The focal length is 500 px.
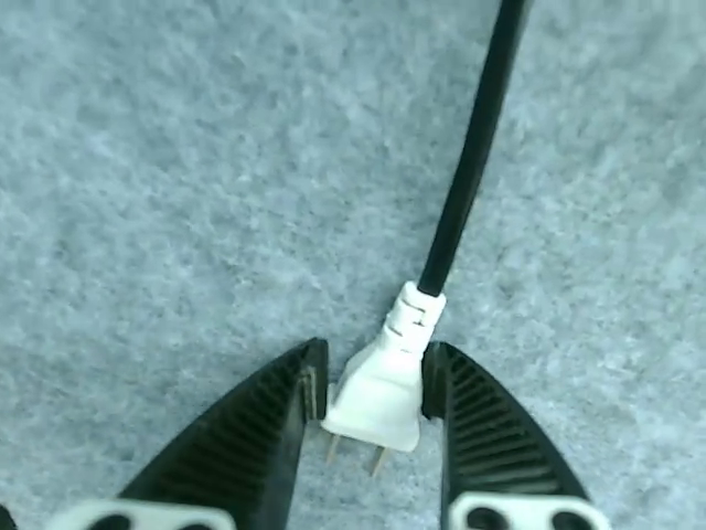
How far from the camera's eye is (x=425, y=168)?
101 mm

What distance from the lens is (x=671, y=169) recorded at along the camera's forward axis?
10.2 cm

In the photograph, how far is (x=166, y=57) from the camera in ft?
0.302

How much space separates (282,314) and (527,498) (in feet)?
0.208

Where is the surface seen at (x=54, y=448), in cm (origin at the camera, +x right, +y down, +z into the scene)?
(-8.3, 4.9, 13.2)

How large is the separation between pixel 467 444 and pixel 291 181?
2.40 inches

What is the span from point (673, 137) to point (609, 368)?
2.22 inches

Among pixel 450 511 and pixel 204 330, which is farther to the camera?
pixel 204 330

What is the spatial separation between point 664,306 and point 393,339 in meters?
0.064

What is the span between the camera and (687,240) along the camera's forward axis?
0.109 metres

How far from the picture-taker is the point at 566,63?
93 millimetres

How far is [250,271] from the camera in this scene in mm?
111

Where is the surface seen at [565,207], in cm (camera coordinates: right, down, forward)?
(4.2, -1.2, 10.5)

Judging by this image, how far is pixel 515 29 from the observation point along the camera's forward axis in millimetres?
91

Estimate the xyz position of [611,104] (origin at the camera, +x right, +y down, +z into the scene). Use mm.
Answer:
(47, -31, 96)

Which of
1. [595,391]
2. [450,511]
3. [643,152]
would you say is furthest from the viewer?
[595,391]

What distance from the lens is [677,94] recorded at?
0.096m

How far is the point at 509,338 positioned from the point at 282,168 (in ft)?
0.215

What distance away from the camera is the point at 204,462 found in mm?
83

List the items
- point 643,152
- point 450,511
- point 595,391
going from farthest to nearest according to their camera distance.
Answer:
point 595,391, point 643,152, point 450,511

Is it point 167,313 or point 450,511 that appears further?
point 167,313

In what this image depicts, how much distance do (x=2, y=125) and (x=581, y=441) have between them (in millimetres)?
153

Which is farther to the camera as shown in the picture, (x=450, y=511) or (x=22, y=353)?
(x=22, y=353)
